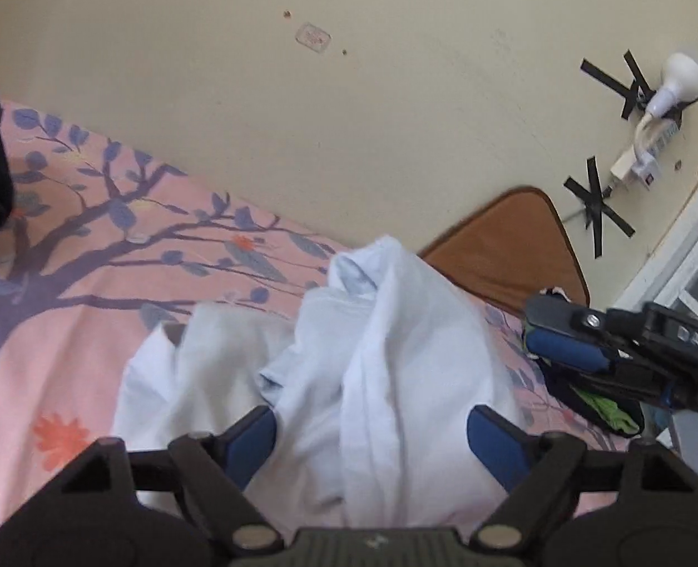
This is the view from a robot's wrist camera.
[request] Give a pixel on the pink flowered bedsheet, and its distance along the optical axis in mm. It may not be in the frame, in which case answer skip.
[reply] column 88, row 291, 226 mm
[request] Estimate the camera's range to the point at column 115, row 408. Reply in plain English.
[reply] Roughly 173 mm from the viewpoint.
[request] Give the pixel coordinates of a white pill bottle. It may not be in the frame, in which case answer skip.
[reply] skip
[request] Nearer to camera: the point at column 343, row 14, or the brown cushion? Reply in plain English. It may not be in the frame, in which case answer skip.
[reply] Closer: the point at column 343, row 14
